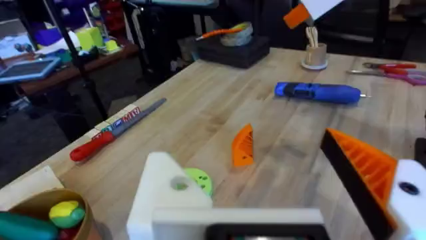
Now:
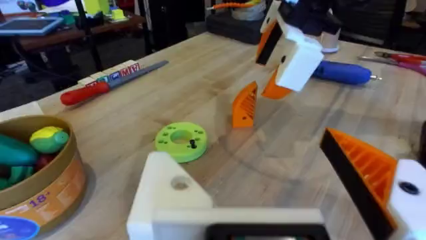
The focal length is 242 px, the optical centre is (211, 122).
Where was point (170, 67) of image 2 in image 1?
[169, 105]
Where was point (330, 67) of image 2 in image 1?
[321, 89]
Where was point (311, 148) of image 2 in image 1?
[311, 180]
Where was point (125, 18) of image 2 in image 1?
[119, 48]
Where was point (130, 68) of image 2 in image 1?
[131, 113]
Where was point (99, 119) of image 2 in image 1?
[108, 172]
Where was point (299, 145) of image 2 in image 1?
[299, 179]
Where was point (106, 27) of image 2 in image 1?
[102, 61]
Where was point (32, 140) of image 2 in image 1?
[51, 216]
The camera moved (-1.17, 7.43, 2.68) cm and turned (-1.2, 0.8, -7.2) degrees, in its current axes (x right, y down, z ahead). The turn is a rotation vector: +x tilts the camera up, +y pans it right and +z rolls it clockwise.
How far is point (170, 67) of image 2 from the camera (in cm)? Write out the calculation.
Same point in image 1: (169, 105)
Lens distortion: small
Corrected for the turn = (169, 105) rotated by (1.2, -0.8, 7.2) degrees = (168, 94)
Shift in y = 94 − 67 = 27 px
Pixels from centre = 94 − 122 = -28 px
Depth = (focal length × move down − pixels from centre × move ahead) / shift = (242 × 7.43 − (-28) × 2.68) / 27 = (1798.06 − (-75.04)) / 27 = 1873.1 / 27 = 69.4 cm
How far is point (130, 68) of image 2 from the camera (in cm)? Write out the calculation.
Same point in image 1: (131, 113)
Lens distortion: small
Corrected for the turn = (131, 113) rotated by (1.2, -0.8, 7.2) degrees = (129, 98)
Shift in y = 98 − 68 = 30 px
Pixels from centre = 98 − 122 = -24 px
Depth = (focal length × move down − pixels from centre × move ahead) / shift = (242 × 7.43 − (-24) × 2.68) / 30 = (1798.06 − (-64.32)) / 30 = 1862.38 / 30 = 62.1 cm
